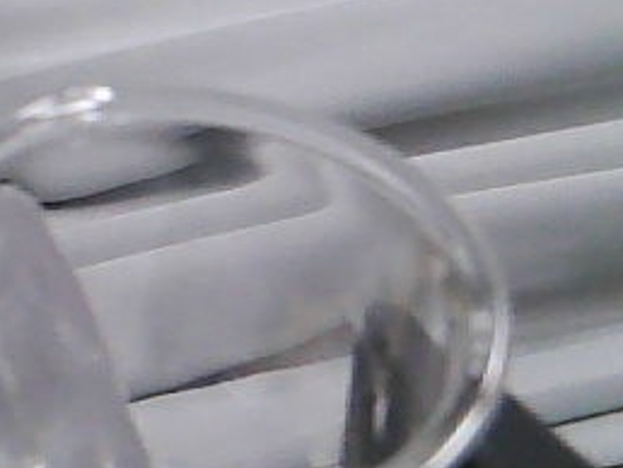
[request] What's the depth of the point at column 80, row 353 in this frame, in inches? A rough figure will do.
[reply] Approximately 3 inches.
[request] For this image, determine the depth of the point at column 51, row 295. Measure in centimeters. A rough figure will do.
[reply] Approximately 8 centimeters.
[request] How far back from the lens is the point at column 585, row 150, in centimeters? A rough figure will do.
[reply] 64 centimeters.
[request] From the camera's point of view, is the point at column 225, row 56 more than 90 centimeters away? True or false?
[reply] false
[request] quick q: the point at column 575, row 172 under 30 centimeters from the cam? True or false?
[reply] false
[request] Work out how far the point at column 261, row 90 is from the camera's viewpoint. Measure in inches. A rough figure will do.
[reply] The point at column 261, row 90 sits about 27 inches away.
